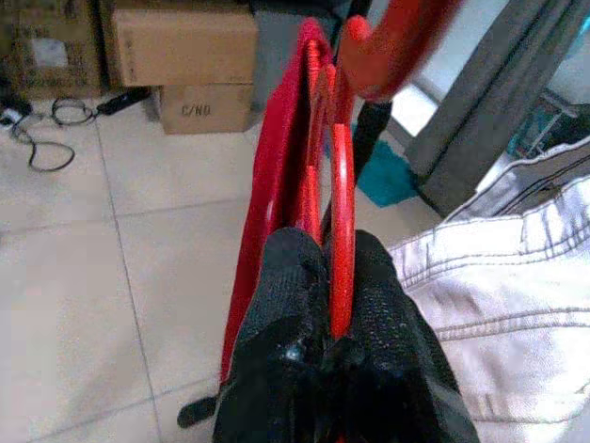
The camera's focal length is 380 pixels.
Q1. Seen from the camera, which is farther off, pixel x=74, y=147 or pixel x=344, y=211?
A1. pixel x=74, y=147

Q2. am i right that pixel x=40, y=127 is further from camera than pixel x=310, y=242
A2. yes

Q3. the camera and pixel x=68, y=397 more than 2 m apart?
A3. no

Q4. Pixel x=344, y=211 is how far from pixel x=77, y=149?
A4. 1.39 m

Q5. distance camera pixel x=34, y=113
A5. 1.32 m

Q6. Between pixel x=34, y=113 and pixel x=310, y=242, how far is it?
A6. 1.59 m

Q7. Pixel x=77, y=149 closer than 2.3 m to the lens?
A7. yes

